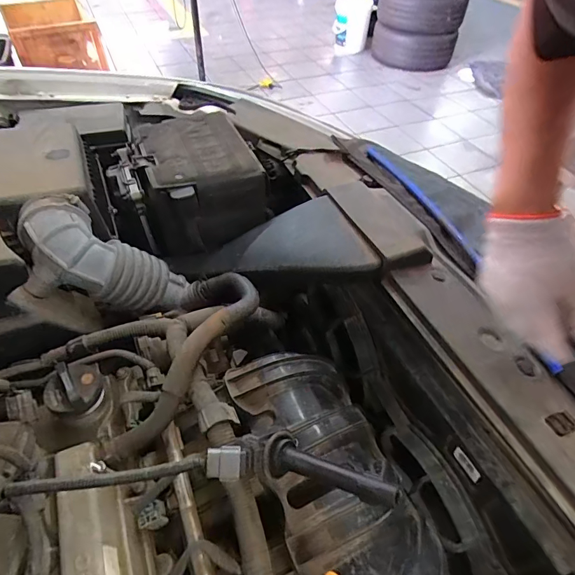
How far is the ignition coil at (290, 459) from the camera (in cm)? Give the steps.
Edge pixels: (206, 459), (399, 489)
True size ≈ 16.7 cm
Apparent size = √((399 - 206)² + (489 - 459)²) = 195 px
Focal length ≈ 410 px
Depth = focal length · true size / apparent size = 410 · 16.7 / 195 = 35.1 cm
